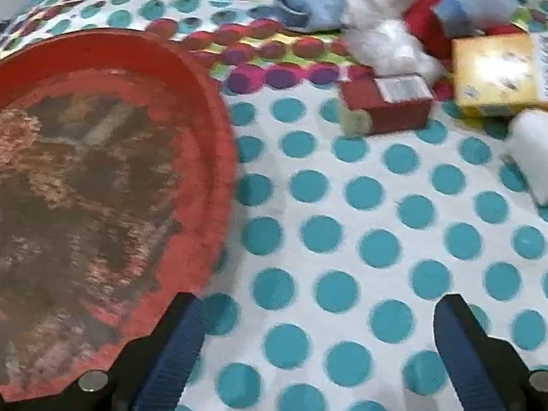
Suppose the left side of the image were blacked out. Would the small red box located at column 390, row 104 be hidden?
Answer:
no
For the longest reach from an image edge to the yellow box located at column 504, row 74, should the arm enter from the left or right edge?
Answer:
left
